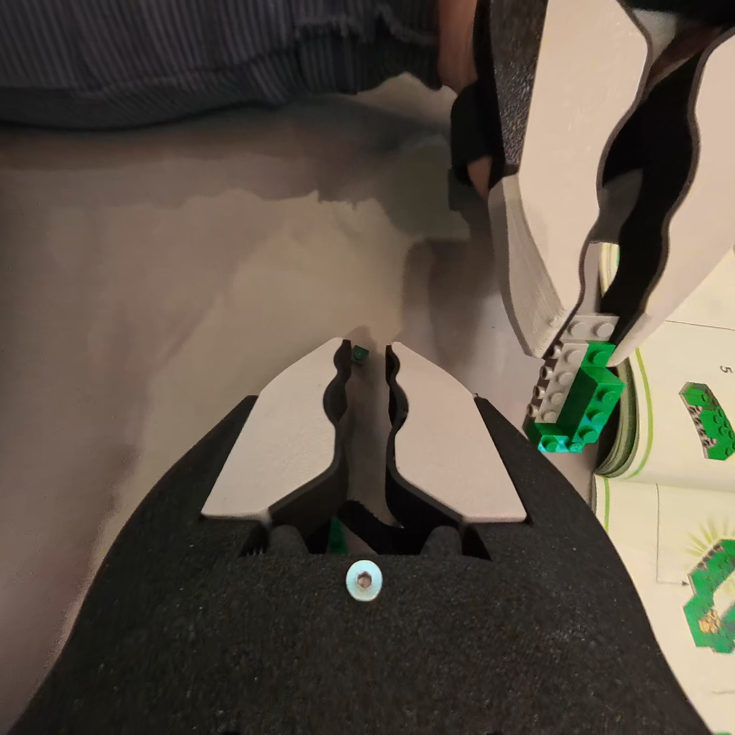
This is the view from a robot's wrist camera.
Query: From the camera's point of view, is the spot at (455, 210) or the spot at (372, 591) farther away?
a) the spot at (455, 210) b) the spot at (372, 591)
Result: a
Query: how about the spot at (57, 340), is it farther than 4 inches from the camera
a) No b) Yes
Result: b
Query: Determine whether the spot at (536, 258) or the spot at (142, 130) is closer to the camera.
a) the spot at (142, 130) b) the spot at (536, 258)
Result: b
Query: Is the spot at (344, 434) nearer than 15 inches to the camera or not?
a) Yes b) No
Result: a
Query: What distance is the spot at (226, 116) from the camera at?
a) 3.4 inches b) 0.9 inches c) 1.8 inches d) 6.6 inches
Result: d
